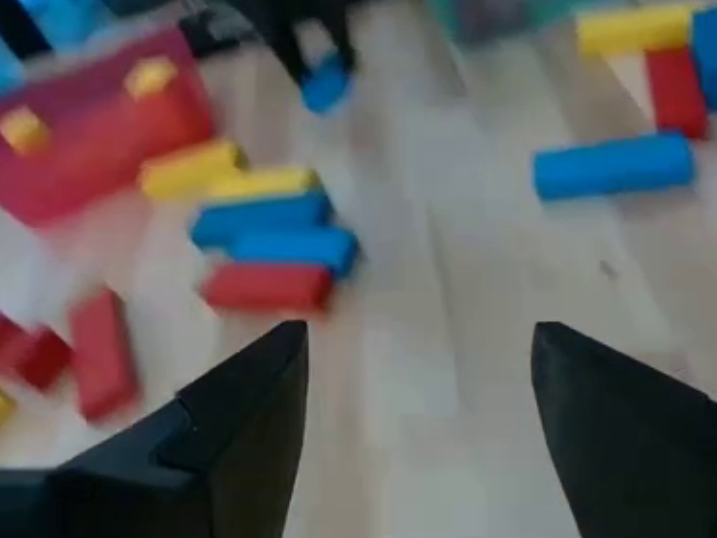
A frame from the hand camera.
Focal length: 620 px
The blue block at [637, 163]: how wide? approximately 1.0 inches
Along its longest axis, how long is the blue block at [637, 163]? approximately 2.9 inches
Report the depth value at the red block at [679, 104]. approximately 12.8 inches
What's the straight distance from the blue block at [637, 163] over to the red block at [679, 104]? approximately 1.9 inches
